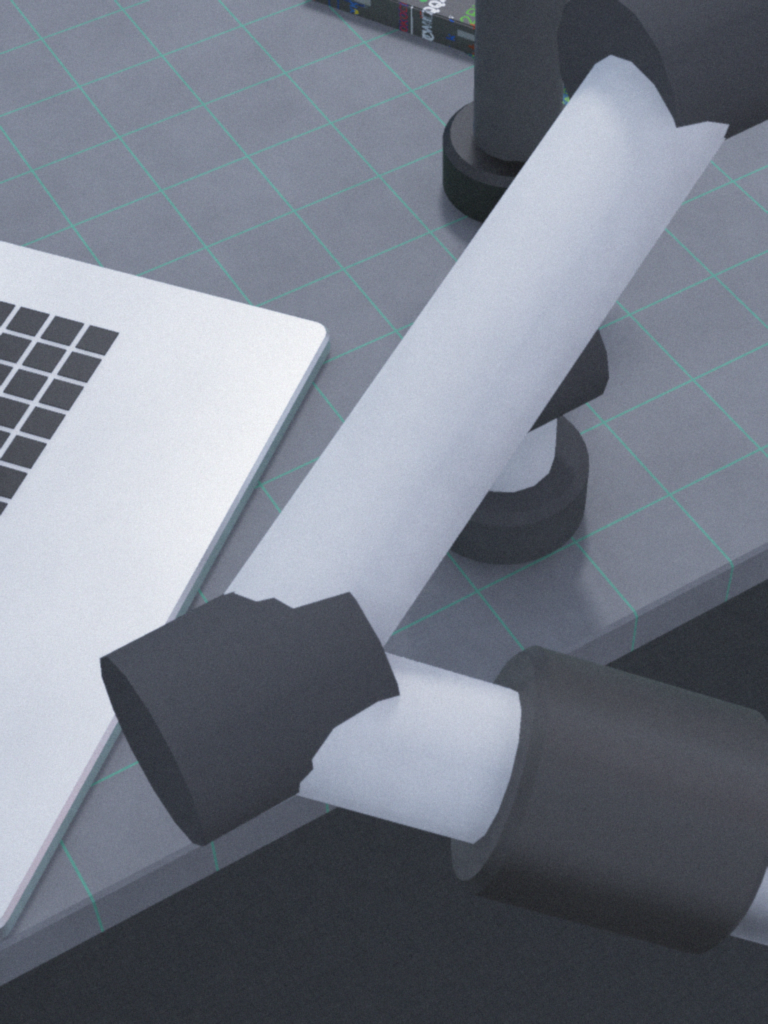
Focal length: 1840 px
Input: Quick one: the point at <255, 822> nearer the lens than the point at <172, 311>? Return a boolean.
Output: true
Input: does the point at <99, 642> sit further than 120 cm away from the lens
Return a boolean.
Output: false
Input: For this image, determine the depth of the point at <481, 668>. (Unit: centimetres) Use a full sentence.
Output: The distance from the camera to the point at <481, 668> is 77.9 cm.
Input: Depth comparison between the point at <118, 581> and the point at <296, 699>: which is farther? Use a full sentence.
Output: Checking the point at <118, 581> against the point at <296, 699>, the farther from the camera turns out to be the point at <118, 581>.
